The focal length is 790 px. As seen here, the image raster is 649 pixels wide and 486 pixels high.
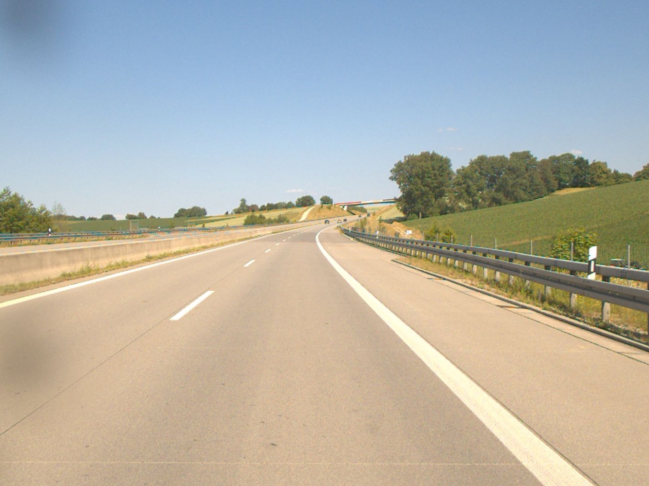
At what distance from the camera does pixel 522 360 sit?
9.34 meters

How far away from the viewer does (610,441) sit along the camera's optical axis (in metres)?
5.85

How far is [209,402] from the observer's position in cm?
695

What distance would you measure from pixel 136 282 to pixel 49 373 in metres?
13.6

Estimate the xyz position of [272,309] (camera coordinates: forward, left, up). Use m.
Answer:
(14.78, 0.98, -1.19)

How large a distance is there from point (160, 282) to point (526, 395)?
15.1 metres

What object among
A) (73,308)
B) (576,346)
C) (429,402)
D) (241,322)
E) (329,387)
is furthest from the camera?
(73,308)

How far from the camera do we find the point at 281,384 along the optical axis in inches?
307

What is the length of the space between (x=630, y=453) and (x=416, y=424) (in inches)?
61.5

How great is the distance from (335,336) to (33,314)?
565cm

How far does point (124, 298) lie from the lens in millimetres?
16523

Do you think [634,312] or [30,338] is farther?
[634,312]

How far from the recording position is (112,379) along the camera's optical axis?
7976mm

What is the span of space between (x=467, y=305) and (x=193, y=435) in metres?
10.8

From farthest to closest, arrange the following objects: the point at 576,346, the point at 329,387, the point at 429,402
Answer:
the point at 576,346
the point at 329,387
the point at 429,402

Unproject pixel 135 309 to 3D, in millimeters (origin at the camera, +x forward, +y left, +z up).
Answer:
(14449, 3469, -1172)

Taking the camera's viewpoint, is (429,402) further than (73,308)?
No

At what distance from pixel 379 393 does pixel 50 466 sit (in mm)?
3291

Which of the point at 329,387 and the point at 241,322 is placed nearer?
the point at 329,387

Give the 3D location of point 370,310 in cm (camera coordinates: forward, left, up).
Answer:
(1471, -86, -120)

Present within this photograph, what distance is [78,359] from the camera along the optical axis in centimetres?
902

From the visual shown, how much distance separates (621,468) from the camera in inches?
203

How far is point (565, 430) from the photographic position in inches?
240
